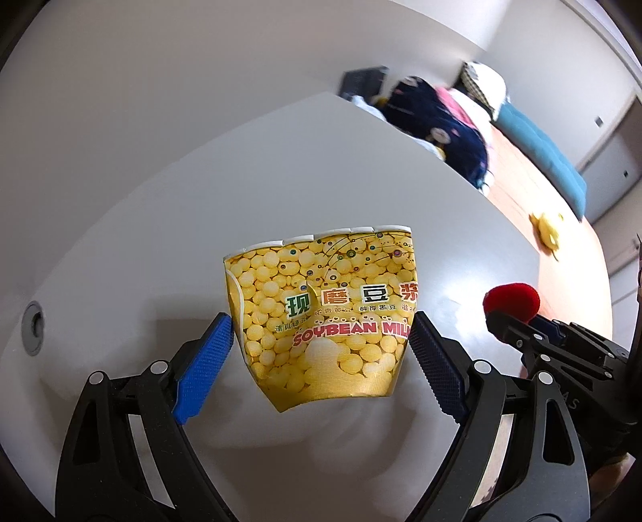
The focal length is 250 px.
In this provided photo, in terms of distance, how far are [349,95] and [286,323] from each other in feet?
1.664

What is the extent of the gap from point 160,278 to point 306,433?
180mm

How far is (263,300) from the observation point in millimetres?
114

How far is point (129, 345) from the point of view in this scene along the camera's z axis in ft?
0.507

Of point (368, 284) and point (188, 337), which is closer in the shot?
point (368, 284)

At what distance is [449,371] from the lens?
0.072 meters

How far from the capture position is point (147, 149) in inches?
8.11

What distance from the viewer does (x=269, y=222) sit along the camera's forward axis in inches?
9.31

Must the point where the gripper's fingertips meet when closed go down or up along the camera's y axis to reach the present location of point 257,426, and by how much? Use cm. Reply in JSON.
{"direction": "down", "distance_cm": 9.6}

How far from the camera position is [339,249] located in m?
0.125

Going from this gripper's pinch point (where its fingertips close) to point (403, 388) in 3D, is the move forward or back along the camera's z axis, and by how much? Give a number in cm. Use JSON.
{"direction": "forward", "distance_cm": 5.7}

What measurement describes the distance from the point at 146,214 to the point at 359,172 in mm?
256

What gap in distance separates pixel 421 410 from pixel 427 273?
0.460ft

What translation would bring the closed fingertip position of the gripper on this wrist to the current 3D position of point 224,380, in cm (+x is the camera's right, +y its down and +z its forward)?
(-7.7, 6.1, 3.4)

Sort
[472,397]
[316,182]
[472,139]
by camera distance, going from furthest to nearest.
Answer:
[472,139] → [316,182] → [472,397]

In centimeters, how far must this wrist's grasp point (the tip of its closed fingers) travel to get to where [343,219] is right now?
14.7

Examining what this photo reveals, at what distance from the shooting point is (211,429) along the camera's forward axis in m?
0.143

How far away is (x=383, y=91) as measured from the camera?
0.525 metres

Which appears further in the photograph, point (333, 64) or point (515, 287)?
point (333, 64)

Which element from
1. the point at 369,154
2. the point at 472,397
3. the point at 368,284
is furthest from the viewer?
the point at 369,154

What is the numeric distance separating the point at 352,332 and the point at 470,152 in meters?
0.544

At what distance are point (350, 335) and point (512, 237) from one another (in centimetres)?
37.3

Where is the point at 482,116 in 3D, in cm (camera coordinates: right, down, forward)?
(92.8, -81.7, 105.2)

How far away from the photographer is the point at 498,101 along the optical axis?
1.140 metres

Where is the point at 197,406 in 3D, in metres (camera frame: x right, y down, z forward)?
(-0.046, 0.054, 0.069)

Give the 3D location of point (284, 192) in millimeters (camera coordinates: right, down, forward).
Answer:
(-41, -68, 257)

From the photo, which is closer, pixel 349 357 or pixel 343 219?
pixel 349 357
